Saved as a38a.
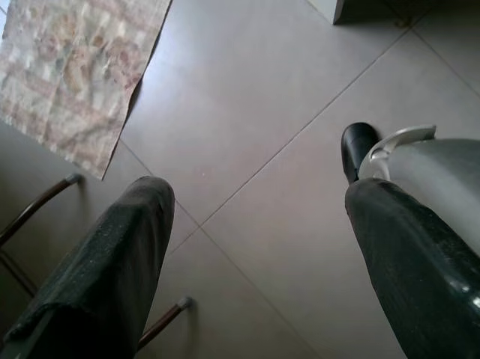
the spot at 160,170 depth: 71.2 cm
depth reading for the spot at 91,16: 68.3 cm
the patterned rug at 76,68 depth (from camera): 71.4 cm
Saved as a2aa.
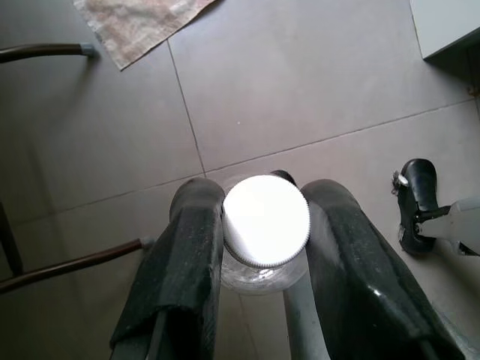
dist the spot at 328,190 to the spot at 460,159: 69.1 cm
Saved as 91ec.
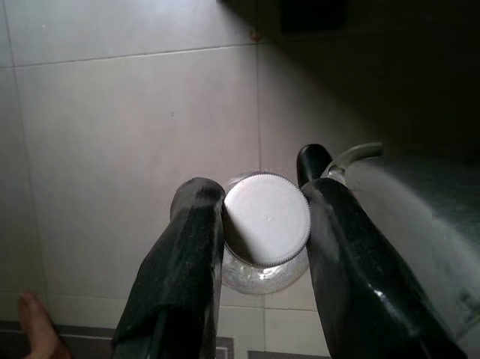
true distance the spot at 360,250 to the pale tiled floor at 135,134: 69.5 cm
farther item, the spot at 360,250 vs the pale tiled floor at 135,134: the pale tiled floor at 135,134
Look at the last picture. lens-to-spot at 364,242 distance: 6.4 cm
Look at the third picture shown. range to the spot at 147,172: 70.1 cm
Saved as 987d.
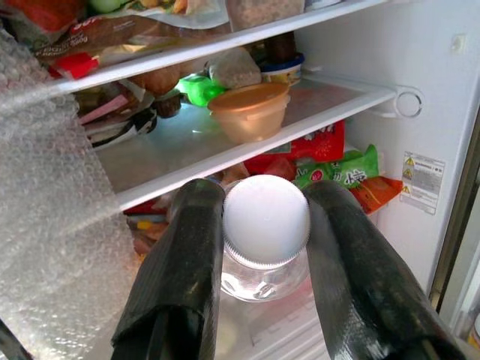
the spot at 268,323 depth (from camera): 68.1 cm
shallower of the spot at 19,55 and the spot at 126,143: the spot at 19,55
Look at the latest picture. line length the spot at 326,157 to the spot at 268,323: 40.1 cm
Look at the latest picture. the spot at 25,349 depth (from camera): 24.5 cm
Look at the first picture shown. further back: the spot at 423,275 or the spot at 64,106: the spot at 64,106
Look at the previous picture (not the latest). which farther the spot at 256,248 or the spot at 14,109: the spot at 14,109
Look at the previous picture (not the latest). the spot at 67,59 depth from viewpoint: 68.2 cm
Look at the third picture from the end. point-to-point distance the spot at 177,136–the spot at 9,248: 36.8 cm
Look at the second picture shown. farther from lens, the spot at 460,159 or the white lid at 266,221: the spot at 460,159
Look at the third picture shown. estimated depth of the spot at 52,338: 76.6 cm
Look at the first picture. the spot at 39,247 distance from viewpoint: 84.2 cm
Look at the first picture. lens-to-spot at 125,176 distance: 73.8 cm
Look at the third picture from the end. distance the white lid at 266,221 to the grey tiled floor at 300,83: 58.9 cm
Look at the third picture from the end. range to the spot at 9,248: 53.8 cm
